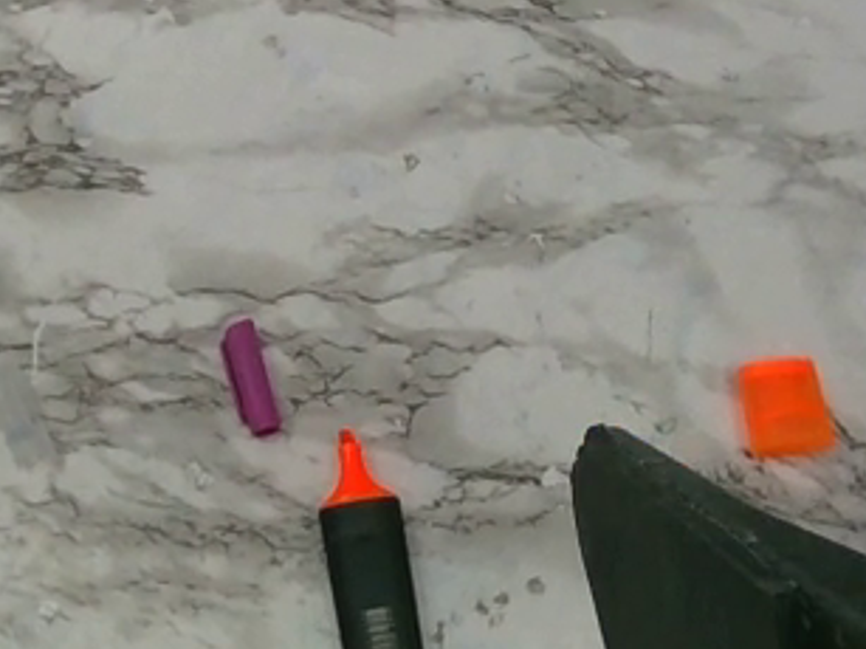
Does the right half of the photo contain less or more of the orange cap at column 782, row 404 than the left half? More.
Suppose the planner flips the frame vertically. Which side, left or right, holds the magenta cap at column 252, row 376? Left.
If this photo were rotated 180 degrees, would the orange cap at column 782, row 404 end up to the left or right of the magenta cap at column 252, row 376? Left.
